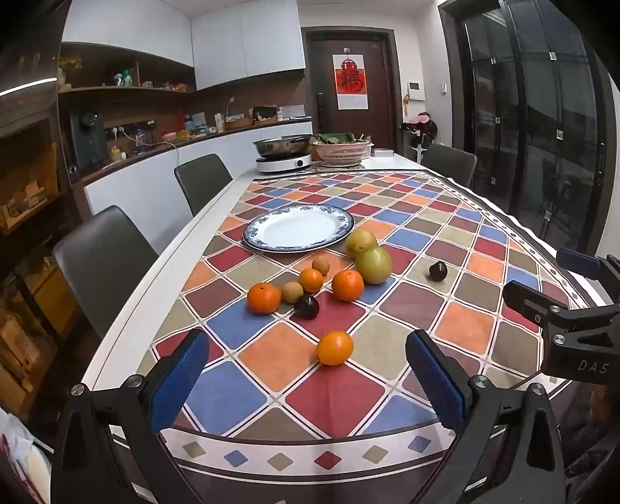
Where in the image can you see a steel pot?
(284,155)

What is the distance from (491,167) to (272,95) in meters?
2.090

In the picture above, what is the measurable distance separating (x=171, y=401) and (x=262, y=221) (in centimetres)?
47.0

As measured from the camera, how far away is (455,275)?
30.7cm

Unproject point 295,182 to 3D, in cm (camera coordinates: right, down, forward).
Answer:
(-4.2, -28.7, 80.6)

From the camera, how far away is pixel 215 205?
0.696m

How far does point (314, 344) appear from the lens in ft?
0.804

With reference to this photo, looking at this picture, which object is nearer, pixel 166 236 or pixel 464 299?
pixel 464 299

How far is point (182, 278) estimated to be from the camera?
0.376 m

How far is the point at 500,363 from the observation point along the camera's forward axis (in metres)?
0.177

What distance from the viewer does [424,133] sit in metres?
1.838

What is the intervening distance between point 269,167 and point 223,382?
35.47 inches

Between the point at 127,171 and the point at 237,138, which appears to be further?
the point at 237,138

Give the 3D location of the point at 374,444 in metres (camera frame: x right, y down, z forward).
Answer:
(0.055, 0.146, 0.147)

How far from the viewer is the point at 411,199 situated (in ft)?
1.910

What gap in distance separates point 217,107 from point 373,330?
8.342ft

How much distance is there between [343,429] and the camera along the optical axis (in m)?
0.163

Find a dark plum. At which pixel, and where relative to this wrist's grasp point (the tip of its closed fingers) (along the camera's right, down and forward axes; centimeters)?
[306, 306], offset (-0.1, 1.4, 13.7)

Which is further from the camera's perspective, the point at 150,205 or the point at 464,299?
the point at 150,205
